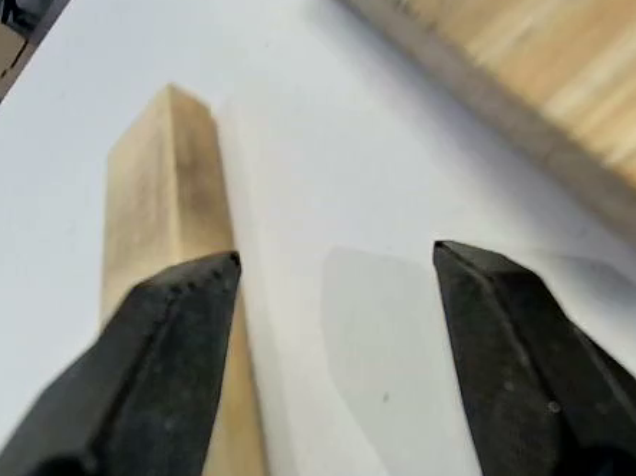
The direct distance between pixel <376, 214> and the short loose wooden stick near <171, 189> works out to 2.7 in.
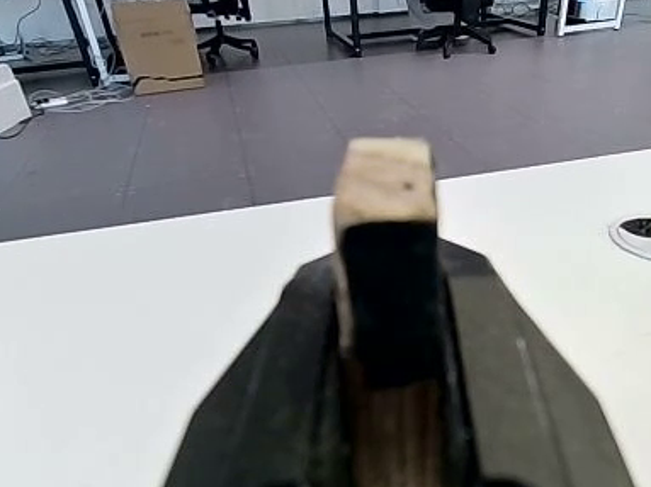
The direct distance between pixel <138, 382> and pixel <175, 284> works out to 3.4 in.
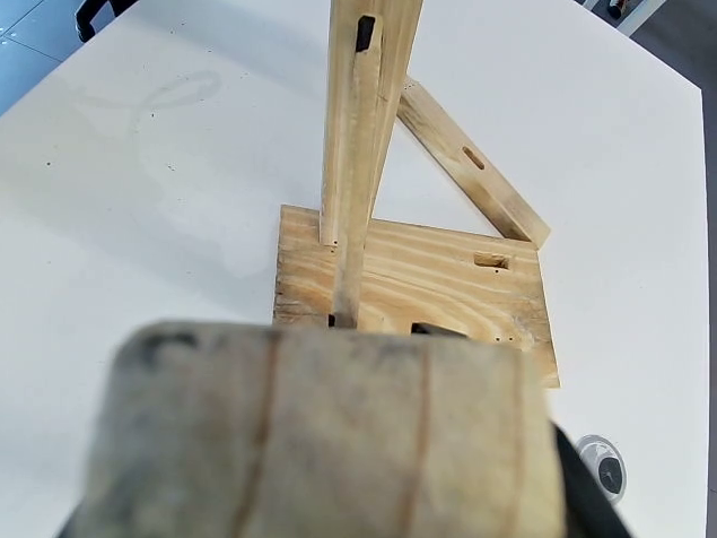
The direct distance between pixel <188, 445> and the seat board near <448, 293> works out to 8.4 in.
